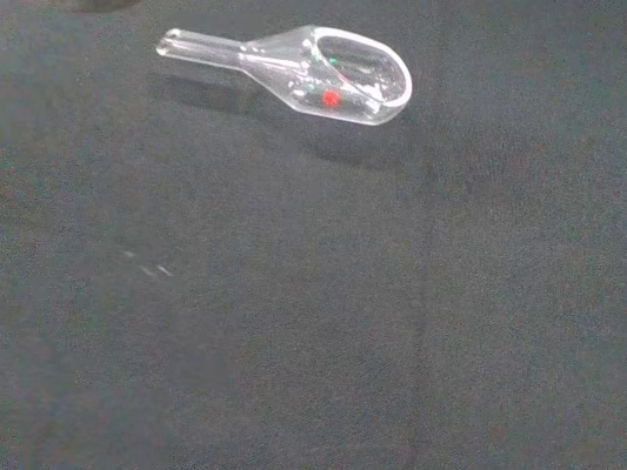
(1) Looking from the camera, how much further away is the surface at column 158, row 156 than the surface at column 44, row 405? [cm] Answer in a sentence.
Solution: The offset in depth of the surface at column 158, row 156 relative to the surface at column 44, row 405 is 5.2 centimeters.
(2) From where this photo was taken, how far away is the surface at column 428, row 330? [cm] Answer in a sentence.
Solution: The surface at column 428, row 330 sits 27.2 centimeters from the camera.
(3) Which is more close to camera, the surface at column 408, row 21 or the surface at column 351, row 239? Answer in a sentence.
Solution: Comparing the surface at column 408, row 21 and the surface at column 351, row 239, the smaller distance from the camera belongs to the surface at column 351, row 239.
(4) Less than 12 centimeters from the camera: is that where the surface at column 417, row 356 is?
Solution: No
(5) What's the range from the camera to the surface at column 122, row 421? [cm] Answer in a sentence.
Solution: The surface at column 122, row 421 appears at a camera distance of 23.6 centimeters.
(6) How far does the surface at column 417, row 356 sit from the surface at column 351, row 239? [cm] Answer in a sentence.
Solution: The distance from the surface at column 351, row 239 to the surface at column 417, row 356 is 5.3 centimeters.
